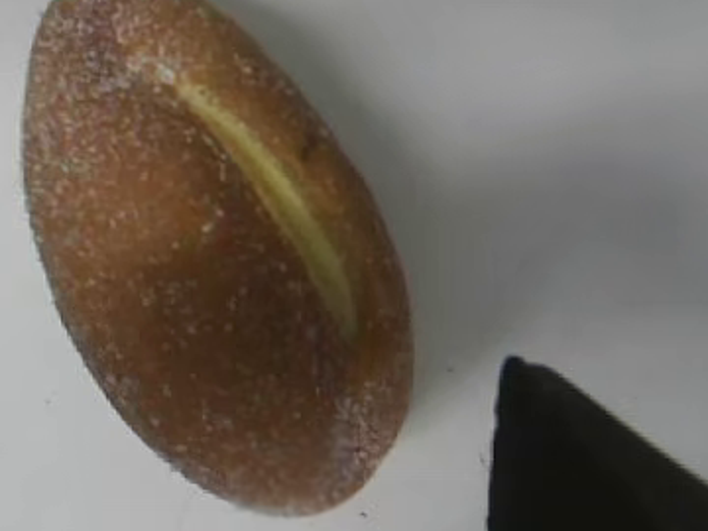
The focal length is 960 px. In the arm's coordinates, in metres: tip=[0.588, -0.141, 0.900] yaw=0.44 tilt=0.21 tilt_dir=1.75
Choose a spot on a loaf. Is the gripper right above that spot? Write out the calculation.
Loaf: at (215, 240)
Going straight down, the gripper lands at: (205, 326)
Offset right in the picture ~ 0.002 m
Offset up in the picture ~ 0.014 m
Picture right, in the arm's axes = (cos(yaw), sin(yaw)) = (cos(0.44), sin(0.44)) = (0.905, 0.426)
Picture up, in the arm's axes = (-sin(yaw), cos(yaw)) = (-0.426, 0.905)
Move = offset right * picture right + offset up * picture up = 0.002 * (0.905, 0.426) + 0.014 * (-0.426, 0.905) = (-0.004, 0.014) m
Target = tip + move = (0.588, -0.141) + (-0.004, 0.014) = (0.584, -0.127) m
Length of the move = sqrt((-0.004)**2 + 0.014**2) = 0.015 m
Lined up (within 0.02 m)? 0.015 < 0.02, so yes
